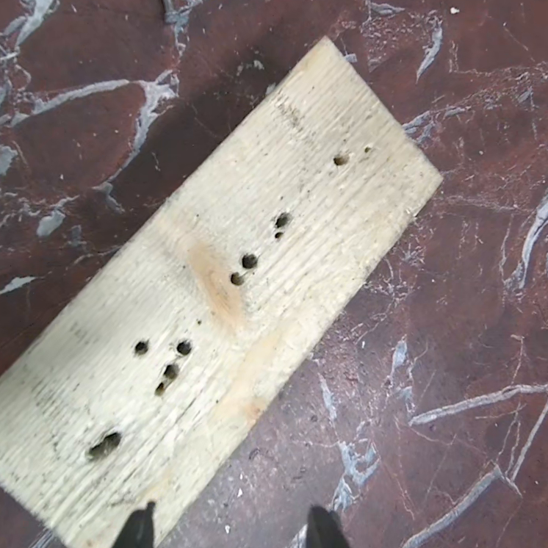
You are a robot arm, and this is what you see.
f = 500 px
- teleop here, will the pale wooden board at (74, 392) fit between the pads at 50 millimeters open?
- Nope.
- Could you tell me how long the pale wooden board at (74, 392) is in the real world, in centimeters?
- 19.9 centimeters.
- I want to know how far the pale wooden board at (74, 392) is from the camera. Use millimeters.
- 173 millimeters.
